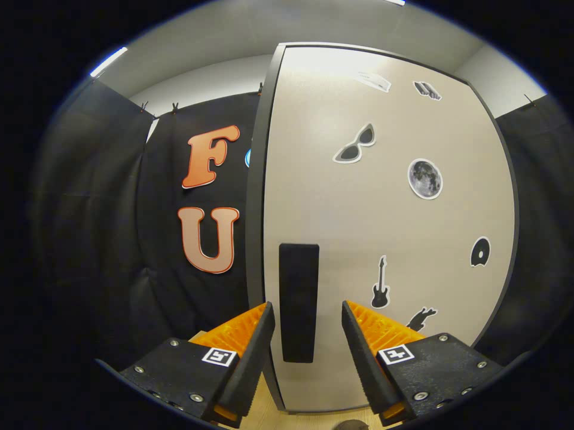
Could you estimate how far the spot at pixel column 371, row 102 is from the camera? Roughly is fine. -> 17 centimeters.
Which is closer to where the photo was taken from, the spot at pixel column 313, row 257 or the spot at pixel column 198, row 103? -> The spot at pixel column 313, row 257.
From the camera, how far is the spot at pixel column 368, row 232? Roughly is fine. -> 16 centimeters.
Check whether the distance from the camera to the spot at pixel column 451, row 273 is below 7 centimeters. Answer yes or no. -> No.
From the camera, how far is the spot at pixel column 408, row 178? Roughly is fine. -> 16 centimeters.
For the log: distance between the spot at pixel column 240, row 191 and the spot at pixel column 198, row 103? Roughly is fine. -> 73 centimeters.
